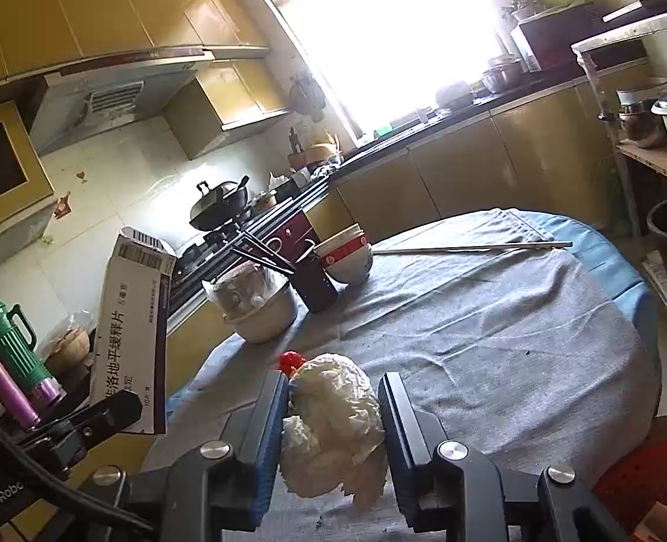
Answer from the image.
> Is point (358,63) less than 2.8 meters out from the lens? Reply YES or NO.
YES
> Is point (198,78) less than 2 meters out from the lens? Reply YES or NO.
YES
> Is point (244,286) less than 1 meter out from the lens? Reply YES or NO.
YES
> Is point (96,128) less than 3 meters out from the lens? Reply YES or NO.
YES
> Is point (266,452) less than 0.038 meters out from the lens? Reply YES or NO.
NO
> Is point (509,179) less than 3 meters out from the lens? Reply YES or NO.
YES
